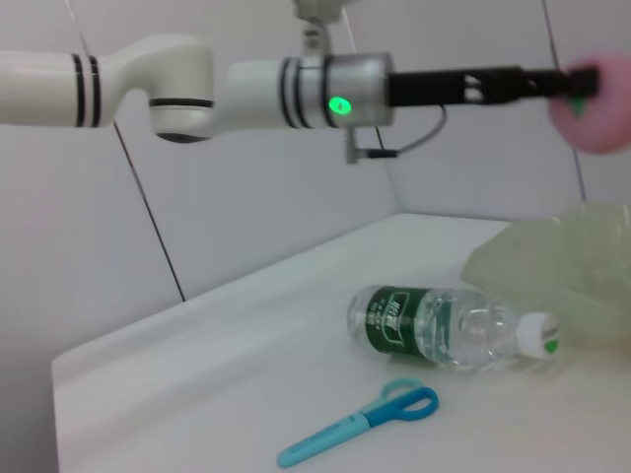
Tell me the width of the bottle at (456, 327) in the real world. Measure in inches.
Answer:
2
